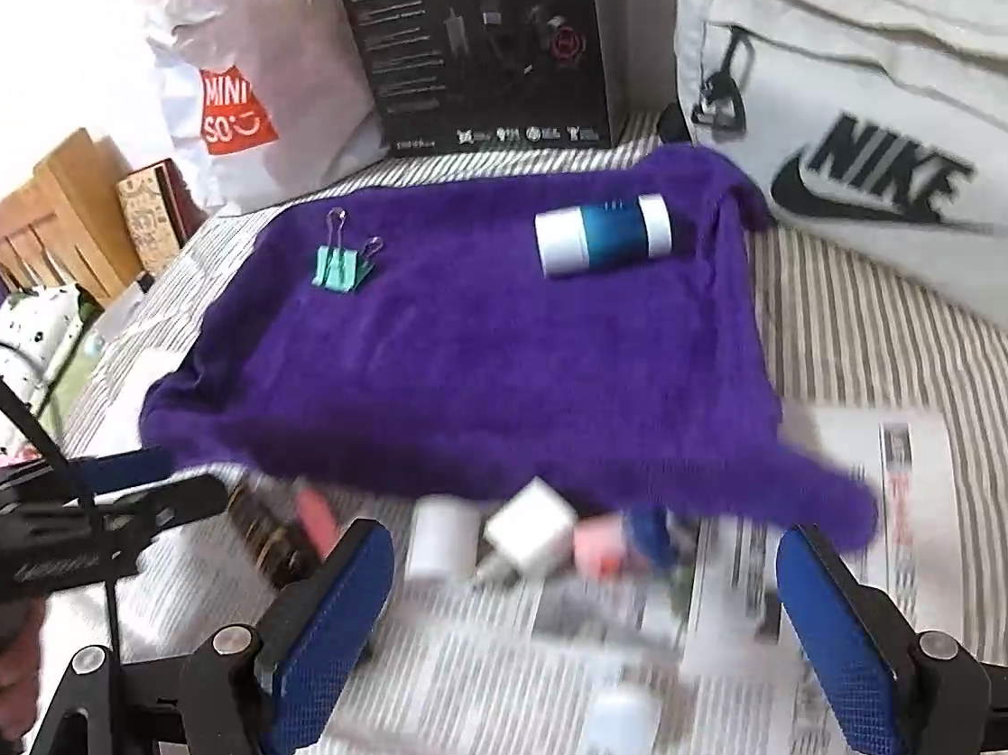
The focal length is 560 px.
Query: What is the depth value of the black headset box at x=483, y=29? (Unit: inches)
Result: 14.2 in
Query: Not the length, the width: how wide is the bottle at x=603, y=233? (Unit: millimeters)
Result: 39 mm
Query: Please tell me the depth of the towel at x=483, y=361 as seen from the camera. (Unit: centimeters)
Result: 29.2 cm
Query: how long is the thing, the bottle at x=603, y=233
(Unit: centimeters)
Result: 7.9 cm
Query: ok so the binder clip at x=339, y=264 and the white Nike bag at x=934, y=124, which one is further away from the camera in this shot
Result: the binder clip
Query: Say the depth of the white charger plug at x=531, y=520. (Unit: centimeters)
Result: 20.8 cm
